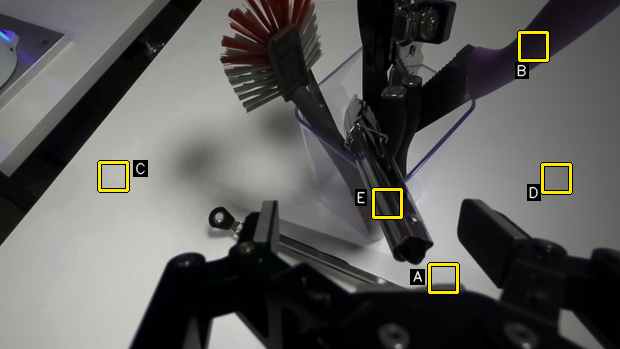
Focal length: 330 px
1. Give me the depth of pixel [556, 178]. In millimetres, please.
382
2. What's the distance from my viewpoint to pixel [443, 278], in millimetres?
345
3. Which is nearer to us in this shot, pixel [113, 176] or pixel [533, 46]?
pixel [533, 46]
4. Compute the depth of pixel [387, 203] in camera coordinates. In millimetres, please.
172
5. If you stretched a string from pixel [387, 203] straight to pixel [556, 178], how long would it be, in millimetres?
323
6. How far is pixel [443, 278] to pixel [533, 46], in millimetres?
246
